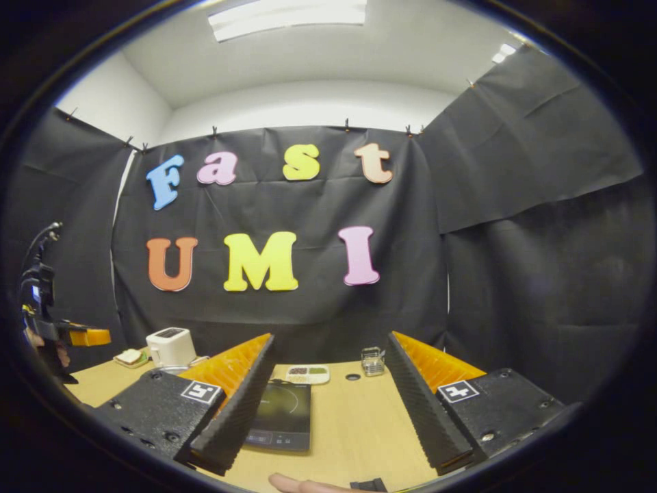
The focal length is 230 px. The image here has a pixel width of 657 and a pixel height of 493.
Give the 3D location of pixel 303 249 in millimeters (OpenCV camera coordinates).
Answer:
(-120, 17, 1055)

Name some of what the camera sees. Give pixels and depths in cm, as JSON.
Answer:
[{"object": "cooktop", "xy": [282, 414], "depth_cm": 38.1}]

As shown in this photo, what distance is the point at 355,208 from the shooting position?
3.606ft

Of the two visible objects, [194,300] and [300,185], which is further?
[300,185]

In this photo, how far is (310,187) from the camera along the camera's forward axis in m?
1.14

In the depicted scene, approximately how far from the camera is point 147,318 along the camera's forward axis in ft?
2.80

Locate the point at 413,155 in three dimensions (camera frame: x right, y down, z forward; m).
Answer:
(0.519, -0.632, 1.170)

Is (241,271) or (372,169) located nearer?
(241,271)

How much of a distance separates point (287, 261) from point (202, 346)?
0.68 meters

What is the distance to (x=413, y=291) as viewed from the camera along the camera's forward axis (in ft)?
3.19

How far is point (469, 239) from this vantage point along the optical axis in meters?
0.81

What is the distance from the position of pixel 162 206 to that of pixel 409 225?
140.8 cm

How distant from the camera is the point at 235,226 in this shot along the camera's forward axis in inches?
41.39

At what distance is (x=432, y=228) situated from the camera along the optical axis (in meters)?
1.03

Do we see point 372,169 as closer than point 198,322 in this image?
No

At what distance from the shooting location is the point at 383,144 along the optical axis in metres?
1.22

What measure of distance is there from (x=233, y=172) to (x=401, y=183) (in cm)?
94.5

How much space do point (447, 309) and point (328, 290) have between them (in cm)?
60.4
